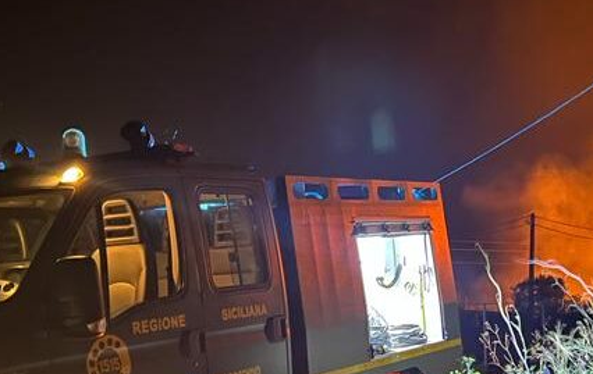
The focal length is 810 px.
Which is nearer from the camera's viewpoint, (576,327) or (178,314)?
(178,314)

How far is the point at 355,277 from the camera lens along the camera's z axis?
5.81 meters

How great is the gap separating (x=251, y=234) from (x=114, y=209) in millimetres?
939

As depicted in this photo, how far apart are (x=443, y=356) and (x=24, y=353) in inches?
153

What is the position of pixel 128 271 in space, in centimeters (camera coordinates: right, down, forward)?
(-91, 47, 457)

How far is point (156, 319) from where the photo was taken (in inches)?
171

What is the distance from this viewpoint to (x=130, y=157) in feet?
15.4

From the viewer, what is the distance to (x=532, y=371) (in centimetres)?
584

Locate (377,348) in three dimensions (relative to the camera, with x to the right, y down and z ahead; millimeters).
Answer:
(622, 1231, 6141)

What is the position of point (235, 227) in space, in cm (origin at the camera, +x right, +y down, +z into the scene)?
(-37, 25, 508)

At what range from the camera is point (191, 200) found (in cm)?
477

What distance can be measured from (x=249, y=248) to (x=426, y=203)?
228cm

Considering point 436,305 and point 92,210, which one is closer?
point 92,210

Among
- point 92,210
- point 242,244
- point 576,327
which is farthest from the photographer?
point 576,327

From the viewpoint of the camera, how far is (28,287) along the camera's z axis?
3856 millimetres

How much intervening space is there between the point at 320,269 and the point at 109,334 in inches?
70.9

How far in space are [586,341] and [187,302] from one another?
10.2 ft

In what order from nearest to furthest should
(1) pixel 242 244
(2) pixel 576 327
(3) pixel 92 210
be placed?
(3) pixel 92 210
(1) pixel 242 244
(2) pixel 576 327

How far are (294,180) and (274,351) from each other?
1157mm

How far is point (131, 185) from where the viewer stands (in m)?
4.46

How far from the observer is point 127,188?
14.6 feet

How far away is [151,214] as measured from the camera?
4.62 meters

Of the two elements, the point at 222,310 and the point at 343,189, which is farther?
the point at 343,189
